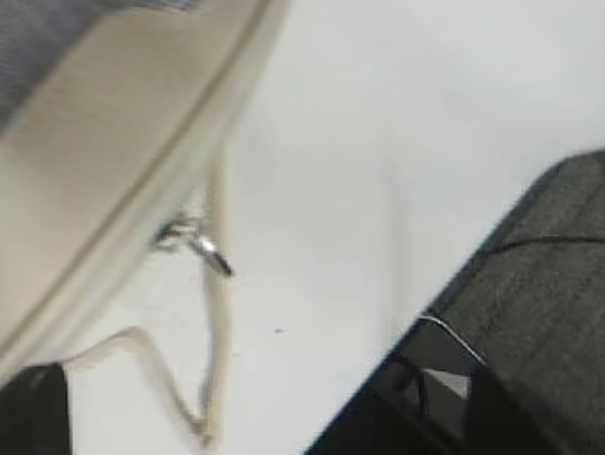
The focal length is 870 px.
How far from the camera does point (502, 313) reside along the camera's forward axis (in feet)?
3.400

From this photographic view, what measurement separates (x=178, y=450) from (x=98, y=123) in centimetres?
17.0

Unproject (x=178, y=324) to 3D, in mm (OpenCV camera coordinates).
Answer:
(-45, 35, 316)

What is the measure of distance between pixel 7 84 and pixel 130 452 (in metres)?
0.174

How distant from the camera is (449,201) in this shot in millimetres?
345

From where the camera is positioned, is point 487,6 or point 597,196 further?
point 597,196

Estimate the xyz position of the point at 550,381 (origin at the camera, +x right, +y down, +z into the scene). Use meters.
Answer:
(0.286, 0.176, 1.044)

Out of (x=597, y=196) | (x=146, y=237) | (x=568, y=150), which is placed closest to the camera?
(x=146, y=237)

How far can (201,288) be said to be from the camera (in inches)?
12.56

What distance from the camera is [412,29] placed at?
34.7 cm

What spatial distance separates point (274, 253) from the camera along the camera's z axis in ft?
1.072

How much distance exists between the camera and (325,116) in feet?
1.102

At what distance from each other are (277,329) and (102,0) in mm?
172

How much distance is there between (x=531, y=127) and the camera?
35.6cm

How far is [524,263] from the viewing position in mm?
1045

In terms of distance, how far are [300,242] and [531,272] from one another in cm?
76.6

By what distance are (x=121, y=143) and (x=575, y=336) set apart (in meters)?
0.958

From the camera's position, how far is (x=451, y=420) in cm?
75.5

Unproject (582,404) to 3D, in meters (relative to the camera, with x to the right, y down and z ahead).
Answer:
(0.323, 0.203, 1.051)

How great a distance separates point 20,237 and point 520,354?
0.933 m

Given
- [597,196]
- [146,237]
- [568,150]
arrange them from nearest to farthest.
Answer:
[146,237], [568,150], [597,196]

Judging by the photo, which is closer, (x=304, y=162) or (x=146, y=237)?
(x=146, y=237)
